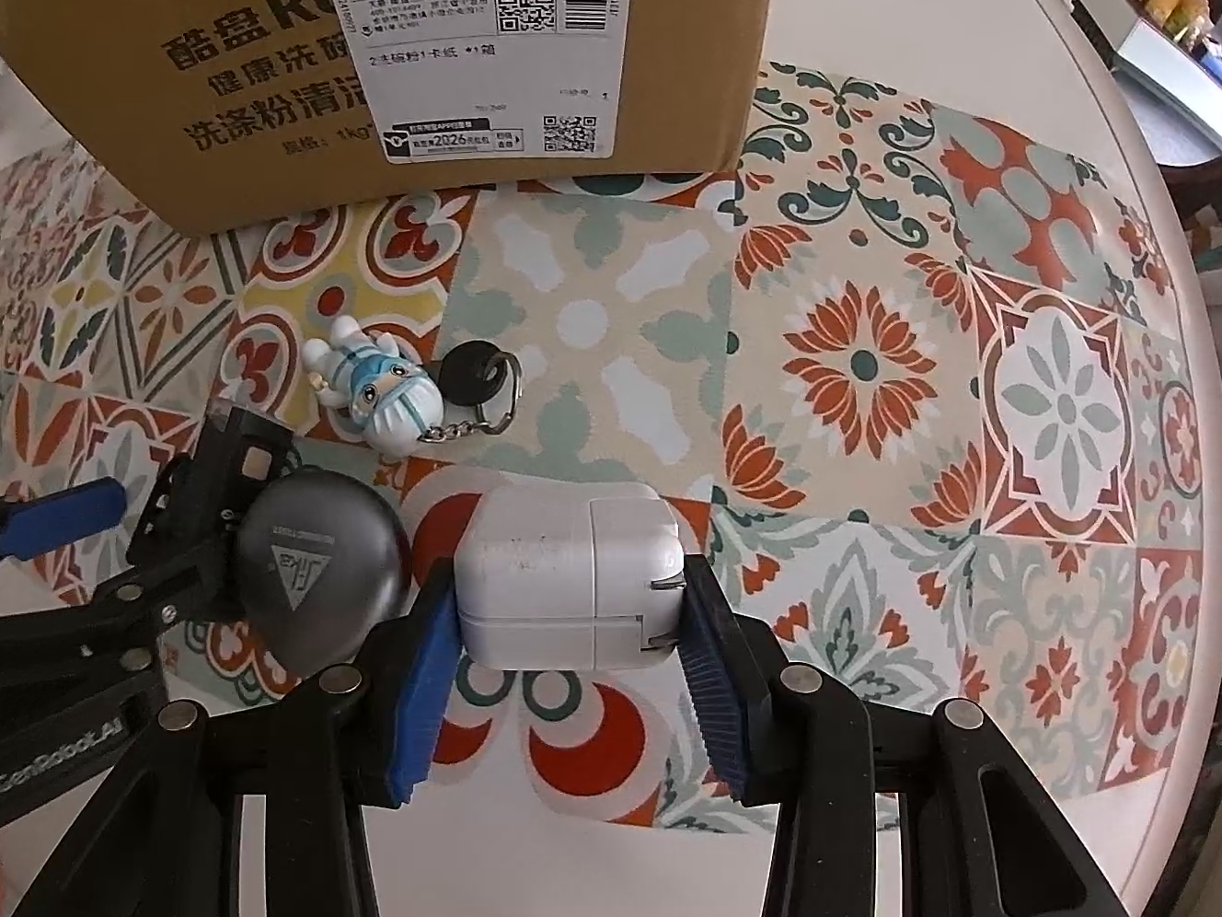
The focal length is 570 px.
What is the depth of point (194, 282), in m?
0.20
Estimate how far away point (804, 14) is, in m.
0.21
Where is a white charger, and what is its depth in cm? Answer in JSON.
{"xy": [570, 586], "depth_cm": 9.9}
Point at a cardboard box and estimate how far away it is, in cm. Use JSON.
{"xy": [414, 6], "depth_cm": 10.9}
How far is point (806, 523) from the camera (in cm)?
15.3
